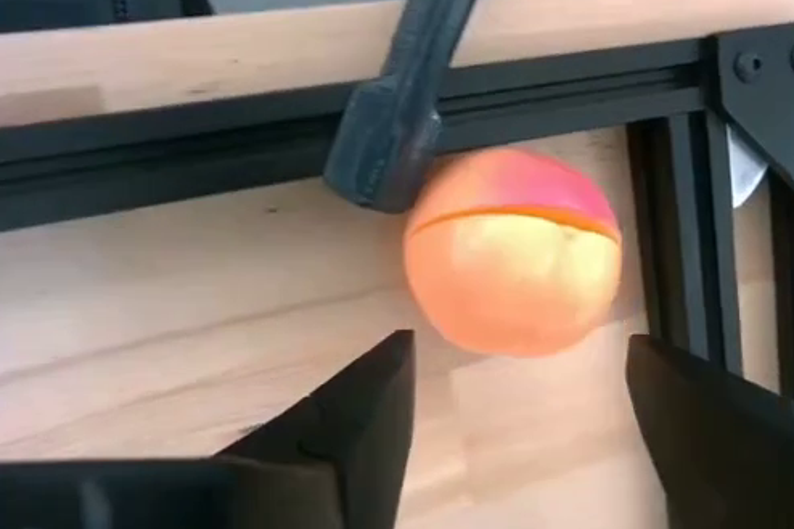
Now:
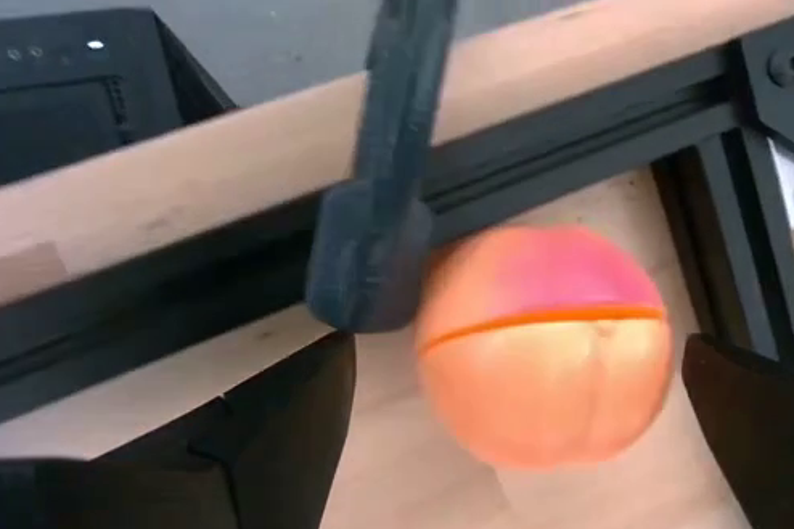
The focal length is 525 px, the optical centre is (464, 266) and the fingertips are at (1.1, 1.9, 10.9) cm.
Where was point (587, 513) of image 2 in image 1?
[520, 428]
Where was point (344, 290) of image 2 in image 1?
[362, 164]
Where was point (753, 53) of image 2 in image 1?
[725, 50]
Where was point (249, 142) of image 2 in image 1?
[290, 36]
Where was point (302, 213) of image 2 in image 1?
[332, 98]
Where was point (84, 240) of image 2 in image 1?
[128, 86]
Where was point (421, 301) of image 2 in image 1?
[419, 196]
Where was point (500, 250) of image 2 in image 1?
[496, 160]
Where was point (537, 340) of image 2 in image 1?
[515, 229]
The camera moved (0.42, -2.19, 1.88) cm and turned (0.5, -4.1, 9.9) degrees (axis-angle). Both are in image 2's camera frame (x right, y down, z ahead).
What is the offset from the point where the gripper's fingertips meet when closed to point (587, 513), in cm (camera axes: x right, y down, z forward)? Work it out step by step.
Match in image 1: (520, 428)
Lens distortion: small
With the camera's turn undone = (520, 428) rotated by (-0.5, 4.1, -9.9) degrees = (586, 420)
Shift in y = 420 - 513 = -93 px
Pixels from centre = 420 - 266 = 154 px
Depth = (focal length * move down - pixels from centre * move ahead) / shift = (525 * (-2.19) - 154 * 1.88) / (-93) = (-1149.75 - 289.52) / (-93) = -1439.27 / (-93) = 15.5 cm
Right of the camera = (x - centre x) * depth / focal length = (587 - 464) * 15.5 / 525 = 3.6 cm
Down from the camera = (y - centre y) * depth / focal length = (513 - 266) * 15.5 / 525 = 7.3 cm
Offset = (right, down, depth) - fingertips = (3.6, 7.3, 15.5) - (1.1, 1.9, 10.9) = (2.5, 5.4, 4.6) cm
If I closed now, would that point be between the fingertips? no
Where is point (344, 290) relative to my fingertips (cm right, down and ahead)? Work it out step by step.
Match in image 1: (362, 164)
Lens distortion: small
With the camera's turn undone = (362, 164) rotated by (-0.5, 4.1, -9.9) degrees = (385, 186)
Shift in y = 186 - 290 = -104 px
Pixels from centre = 186 - 266 = -80 px
Depth = (focal length * move down - pixels from centre * move ahead) / shift = (525 * (-2.19) - (-80) * 1.88) / (-104) = (-1149.75 - (-150.4)) / (-104) = -999.35 / (-104) = 9.6 cm
Right of the camera = (x - centre x) * depth / focal length = (344 - 464) * 9.6 / 525 = -2.2 cm
Down from the camera = (y - centre y) * depth / focal length = (290 - 266) * 9.6 / 525 = 0.4 cm
Offset = (right, down, depth) - fingertips = (-2.2, 0.4, 9.6) - (1.1, 1.9, 10.9) = (-3.3, -1.5, -1.3) cm
If I closed now, would that point be between the fingertips? maybe
